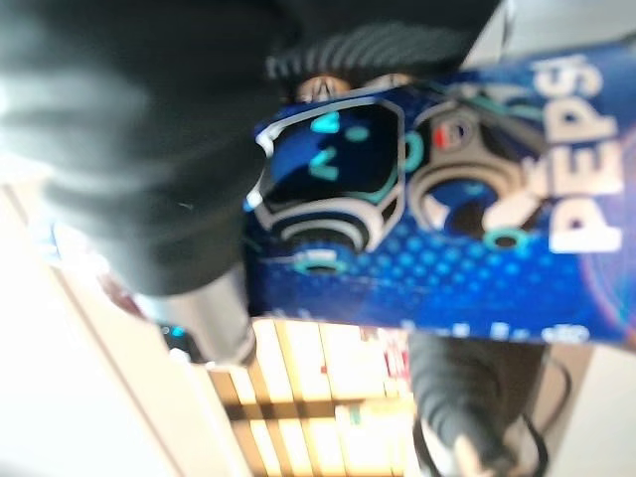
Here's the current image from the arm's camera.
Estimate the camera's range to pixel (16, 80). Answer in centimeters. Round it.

4 centimeters, roughly.

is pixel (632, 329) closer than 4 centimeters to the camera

No

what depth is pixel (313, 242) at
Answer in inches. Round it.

Approximately 3 inches.

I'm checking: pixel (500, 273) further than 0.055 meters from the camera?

Yes

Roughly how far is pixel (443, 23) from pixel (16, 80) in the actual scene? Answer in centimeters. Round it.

Approximately 9 centimeters.

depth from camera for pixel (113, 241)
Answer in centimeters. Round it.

I'd say 6 centimeters.

